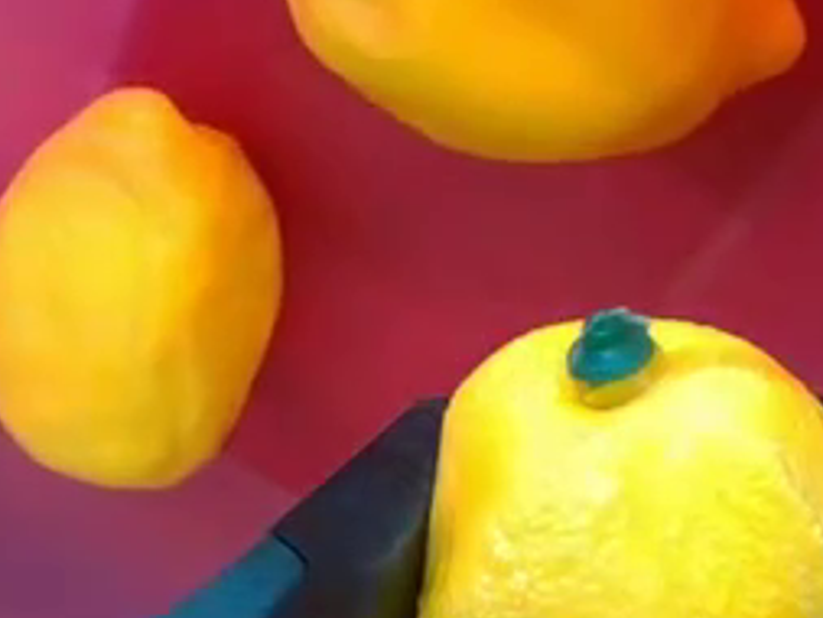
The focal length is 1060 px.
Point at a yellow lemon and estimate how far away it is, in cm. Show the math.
Pixel: (125, 300)
Edge pixels: (54, 466), (191, 124)
Size in the image = √((191 - 54)² + (466 - 124)²) = 368 px
True size ≈ 6.2 cm
Distance from the camera = focal length · true size / size in the image = 1060 · 6.2 / 368 = 17.9 cm
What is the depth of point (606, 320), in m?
0.082
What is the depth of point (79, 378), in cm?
16.7
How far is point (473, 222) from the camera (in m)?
0.187
